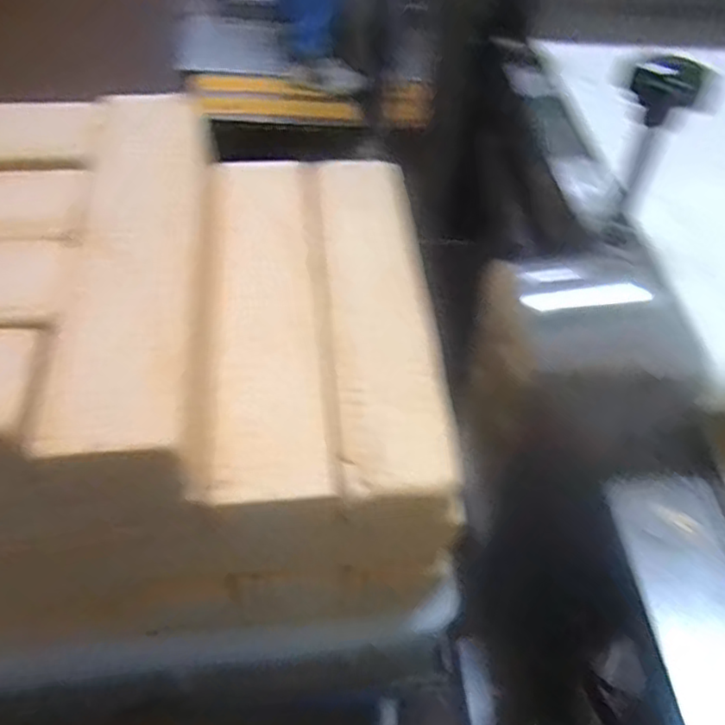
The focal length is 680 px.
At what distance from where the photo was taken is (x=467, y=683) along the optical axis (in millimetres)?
1046

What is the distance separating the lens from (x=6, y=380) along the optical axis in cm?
38.2

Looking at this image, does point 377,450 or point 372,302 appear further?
point 372,302

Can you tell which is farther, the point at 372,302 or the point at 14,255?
the point at 372,302

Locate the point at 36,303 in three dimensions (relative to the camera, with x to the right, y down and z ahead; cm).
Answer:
(-19.3, -3.4, 42.2)

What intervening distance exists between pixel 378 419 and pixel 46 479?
0.194m

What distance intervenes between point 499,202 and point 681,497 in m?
0.475

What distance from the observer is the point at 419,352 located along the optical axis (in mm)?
484

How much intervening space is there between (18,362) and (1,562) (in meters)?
0.147

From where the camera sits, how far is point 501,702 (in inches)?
39.46

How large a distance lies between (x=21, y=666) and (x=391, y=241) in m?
0.454

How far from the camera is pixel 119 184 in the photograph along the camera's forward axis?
0.510 metres

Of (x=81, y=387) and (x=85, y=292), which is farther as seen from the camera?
(x=85, y=292)

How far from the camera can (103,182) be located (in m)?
0.511

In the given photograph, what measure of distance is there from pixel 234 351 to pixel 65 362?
0.108 meters

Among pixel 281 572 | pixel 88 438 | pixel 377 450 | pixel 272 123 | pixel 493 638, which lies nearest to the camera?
pixel 88 438

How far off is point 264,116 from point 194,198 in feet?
5.796

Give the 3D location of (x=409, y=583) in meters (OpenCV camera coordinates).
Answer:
(0.035, 0.165, 0.493)

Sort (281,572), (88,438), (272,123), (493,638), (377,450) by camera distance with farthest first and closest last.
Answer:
(272,123) → (493,638) → (281,572) → (377,450) → (88,438)

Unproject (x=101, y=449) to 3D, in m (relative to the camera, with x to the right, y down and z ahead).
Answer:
(-0.134, 0.045, 0.357)

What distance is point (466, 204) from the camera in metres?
0.914

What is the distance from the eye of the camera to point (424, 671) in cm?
63.2

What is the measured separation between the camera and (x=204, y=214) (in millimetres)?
494
